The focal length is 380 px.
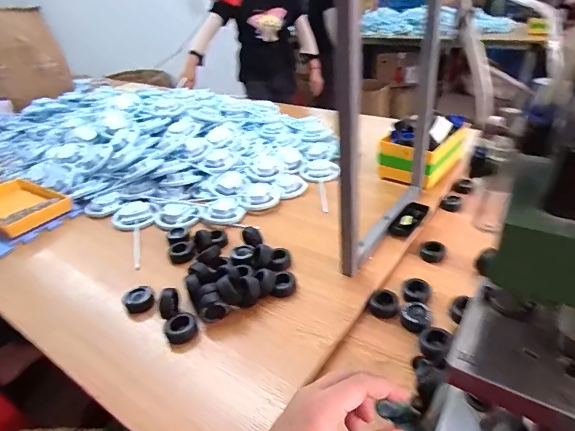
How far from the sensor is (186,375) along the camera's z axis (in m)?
0.542

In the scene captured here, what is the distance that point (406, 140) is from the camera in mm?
906

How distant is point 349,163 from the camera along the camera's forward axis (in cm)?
54.3

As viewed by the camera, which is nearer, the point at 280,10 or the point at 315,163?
the point at 315,163

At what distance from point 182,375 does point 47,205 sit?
0.759m

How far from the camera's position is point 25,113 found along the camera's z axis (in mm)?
2353

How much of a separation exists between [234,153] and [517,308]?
918 millimetres

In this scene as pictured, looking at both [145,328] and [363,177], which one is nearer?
[145,328]

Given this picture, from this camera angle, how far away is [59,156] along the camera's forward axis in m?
1.387

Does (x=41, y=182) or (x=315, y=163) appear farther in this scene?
(x=41, y=182)

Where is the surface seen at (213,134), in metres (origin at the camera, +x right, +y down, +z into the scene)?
(-0.224, -0.249, 1.188)

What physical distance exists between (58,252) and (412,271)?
2.676 ft

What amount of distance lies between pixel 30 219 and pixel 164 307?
24.47 inches

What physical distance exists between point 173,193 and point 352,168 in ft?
1.997

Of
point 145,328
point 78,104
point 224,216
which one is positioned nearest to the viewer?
point 145,328

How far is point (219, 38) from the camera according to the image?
253.9cm

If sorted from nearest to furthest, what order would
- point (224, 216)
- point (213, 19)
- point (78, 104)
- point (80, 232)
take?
point (224, 216), point (80, 232), point (78, 104), point (213, 19)

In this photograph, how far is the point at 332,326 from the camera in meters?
0.588

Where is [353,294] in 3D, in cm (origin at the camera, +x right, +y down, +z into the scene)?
(11.4, 13.5, 63.6)

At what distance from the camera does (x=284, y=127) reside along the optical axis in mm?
1266

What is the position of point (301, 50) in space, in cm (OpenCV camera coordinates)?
(10.5, -114.6, 263.5)

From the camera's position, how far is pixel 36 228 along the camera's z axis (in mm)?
1021

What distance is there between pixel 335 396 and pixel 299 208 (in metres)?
0.654
